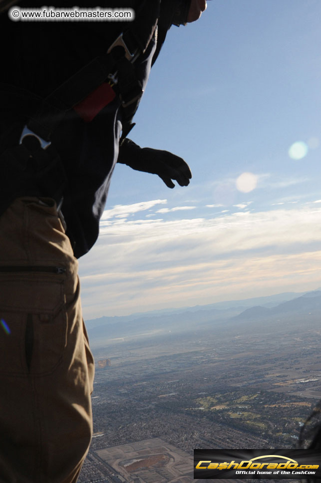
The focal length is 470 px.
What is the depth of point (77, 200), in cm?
100.1
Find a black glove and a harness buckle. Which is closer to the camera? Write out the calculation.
Black glove: at (155, 163), depth ≈ 141.9 cm
Harness buckle: at (32, 133), depth ≈ 93.3 cm
Comparison: 93.3 < 141.9
Answer: harness buckle
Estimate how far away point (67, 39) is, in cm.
101.2
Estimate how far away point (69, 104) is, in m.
0.975
